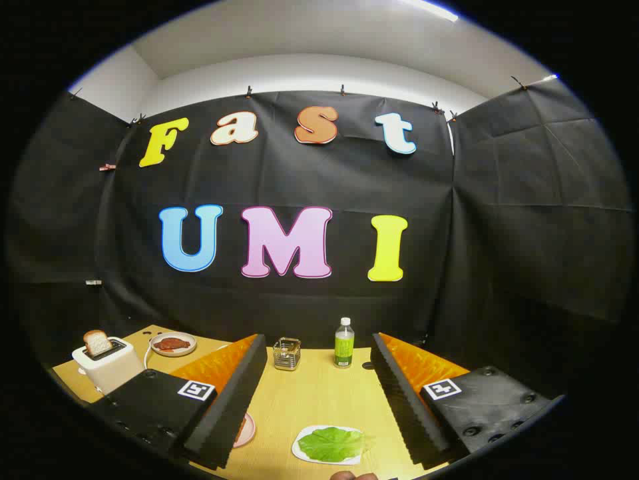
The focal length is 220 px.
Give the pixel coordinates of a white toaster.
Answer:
[108,364]

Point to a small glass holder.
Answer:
(287, 353)

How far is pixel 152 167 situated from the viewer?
81.4 cm

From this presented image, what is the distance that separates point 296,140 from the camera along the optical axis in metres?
0.853

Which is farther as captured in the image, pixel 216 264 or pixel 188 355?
pixel 216 264

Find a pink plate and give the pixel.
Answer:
(246, 429)

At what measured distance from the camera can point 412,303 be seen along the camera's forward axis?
2.858 ft

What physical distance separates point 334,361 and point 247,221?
668 mm

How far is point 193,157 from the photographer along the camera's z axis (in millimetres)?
829

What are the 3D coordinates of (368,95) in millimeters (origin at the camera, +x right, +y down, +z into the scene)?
(246, -866, 875)

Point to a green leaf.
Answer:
(333, 445)

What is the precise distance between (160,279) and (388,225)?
1068 millimetres

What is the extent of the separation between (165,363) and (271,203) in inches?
32.48

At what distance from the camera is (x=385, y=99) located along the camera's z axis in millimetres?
881

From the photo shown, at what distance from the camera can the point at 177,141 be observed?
82.2cm

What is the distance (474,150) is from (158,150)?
62.86 inches

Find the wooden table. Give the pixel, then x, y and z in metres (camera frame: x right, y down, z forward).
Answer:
[318, 399], at (-0.006, 0.483, 0.428)

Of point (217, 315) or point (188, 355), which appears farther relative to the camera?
point (217, 315)

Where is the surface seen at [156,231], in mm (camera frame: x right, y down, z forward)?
(-762, -58, 810)

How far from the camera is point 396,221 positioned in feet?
2.853

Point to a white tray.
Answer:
[296, 448]

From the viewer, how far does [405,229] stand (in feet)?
2.861
